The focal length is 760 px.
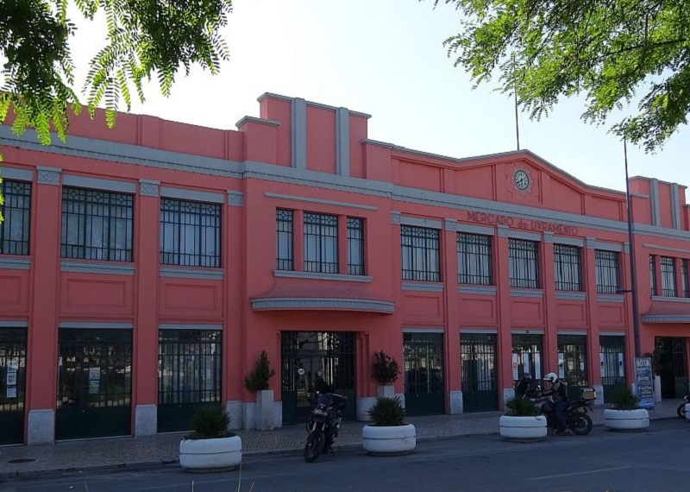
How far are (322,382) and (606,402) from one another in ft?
53.5

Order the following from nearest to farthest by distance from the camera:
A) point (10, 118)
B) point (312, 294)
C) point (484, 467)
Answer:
point (484, 467)
point (10, 118)
point (312, 294)

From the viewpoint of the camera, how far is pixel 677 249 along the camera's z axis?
33.6 meters

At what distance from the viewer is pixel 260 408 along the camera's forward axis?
69.1 ft

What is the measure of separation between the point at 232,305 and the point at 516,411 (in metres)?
8.24

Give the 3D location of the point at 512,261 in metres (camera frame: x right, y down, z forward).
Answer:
(6.23, 0.56, 28.25)

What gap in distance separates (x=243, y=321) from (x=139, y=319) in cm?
300

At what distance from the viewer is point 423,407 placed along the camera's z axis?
82.5 feet

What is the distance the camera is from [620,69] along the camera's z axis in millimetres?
8383

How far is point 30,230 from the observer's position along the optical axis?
18.8 m

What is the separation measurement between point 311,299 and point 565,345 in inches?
491

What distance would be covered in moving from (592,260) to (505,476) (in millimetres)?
19117

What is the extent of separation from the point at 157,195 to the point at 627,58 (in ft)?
48.3

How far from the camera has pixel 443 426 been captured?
22.1 meters

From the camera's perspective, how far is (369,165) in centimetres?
2445

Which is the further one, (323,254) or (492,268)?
(492,268)

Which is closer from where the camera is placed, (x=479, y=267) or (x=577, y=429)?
(x=577, y=429)

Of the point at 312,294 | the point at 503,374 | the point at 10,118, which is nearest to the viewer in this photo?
the point at 10,118

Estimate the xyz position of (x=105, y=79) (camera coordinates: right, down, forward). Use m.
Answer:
(-1.47, -1.02, 4.66)

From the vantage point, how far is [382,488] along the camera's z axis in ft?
39.1

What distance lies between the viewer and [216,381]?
2119cm

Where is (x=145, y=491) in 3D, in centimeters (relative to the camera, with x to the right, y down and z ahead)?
(-322, 395, 1226)

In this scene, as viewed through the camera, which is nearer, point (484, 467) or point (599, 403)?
point (484, 467)
